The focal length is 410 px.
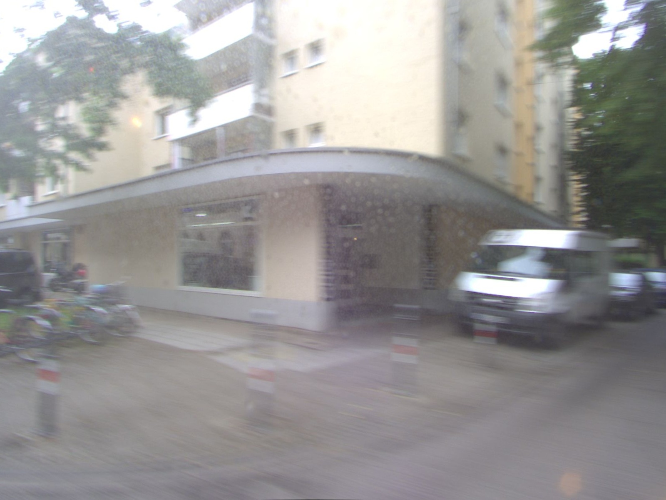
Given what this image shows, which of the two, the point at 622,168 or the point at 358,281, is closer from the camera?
the point at 358,281

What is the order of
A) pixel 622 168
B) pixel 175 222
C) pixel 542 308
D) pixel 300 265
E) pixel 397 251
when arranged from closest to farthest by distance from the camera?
pixel 542 308 < pixel 300 265 < pixel 175 222 < pixel 397 251 < pixel 622 168

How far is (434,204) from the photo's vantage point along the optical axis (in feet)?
37.3

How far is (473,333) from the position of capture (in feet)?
30.3

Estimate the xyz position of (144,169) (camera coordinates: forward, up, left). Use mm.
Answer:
(21265, 4101, 10007)

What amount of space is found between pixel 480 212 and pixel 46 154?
11.7 metres

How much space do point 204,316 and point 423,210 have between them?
6726 millimetres

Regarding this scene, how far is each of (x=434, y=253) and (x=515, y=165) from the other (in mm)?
9308

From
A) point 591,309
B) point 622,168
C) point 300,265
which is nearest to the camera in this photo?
point 300,265

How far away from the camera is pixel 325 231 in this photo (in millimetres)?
8591

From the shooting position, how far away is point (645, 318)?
13.6 m

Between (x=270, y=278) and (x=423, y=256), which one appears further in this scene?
(x=423, y=256)

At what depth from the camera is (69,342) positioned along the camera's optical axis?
23.1 feet

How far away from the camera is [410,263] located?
12.1 meters

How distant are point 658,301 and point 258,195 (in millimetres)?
14038

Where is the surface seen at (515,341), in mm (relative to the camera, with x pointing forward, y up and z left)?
(8792, -1843, -3819)

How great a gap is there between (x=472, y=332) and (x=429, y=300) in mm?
2620

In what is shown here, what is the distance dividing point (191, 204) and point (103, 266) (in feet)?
18.2

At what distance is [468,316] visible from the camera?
8309 millimetres

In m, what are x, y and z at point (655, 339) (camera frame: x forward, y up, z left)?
(9.61, -1.94, -7.27)

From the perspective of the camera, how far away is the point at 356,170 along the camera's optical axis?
724 cm

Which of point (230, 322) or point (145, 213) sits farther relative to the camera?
point (145, 213)

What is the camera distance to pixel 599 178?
28.1 m
